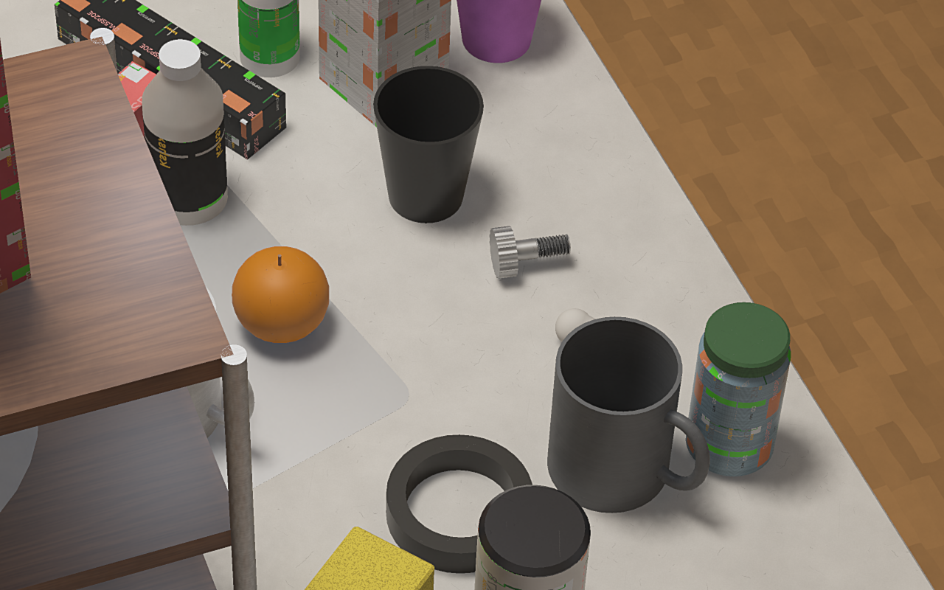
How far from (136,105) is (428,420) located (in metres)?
0.357

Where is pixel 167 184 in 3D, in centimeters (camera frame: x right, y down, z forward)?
(-22.9, -8.3, 214.1)

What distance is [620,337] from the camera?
199.2 cm

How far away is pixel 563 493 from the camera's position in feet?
6.175

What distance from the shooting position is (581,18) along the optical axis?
349.9 cm

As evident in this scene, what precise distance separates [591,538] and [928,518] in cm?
110.2

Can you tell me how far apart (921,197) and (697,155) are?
0.873 ft

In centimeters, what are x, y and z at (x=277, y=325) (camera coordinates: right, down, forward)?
(-14.1, 2.2, 205.9)

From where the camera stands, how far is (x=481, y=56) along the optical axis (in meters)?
2.295

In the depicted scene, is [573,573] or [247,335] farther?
[247,335]

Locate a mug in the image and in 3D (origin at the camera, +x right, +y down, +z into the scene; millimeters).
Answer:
(619, 442), at (101, 101, 1947)

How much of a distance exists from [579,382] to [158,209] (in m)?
0.544

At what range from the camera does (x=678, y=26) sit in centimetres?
349.5

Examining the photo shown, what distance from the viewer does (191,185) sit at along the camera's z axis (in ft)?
7.016

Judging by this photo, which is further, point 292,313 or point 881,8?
point 881,8

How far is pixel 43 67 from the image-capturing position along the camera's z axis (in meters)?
1.614

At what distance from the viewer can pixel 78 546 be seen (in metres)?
1.585

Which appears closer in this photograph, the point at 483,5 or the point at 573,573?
the point at 573,573
